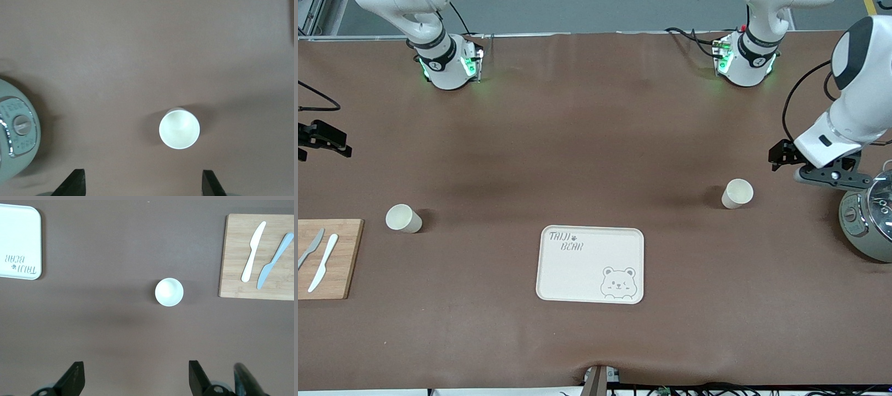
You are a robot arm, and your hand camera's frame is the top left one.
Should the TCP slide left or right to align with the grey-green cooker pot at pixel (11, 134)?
Left.
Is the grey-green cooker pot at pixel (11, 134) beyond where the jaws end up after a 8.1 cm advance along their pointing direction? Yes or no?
Yes.
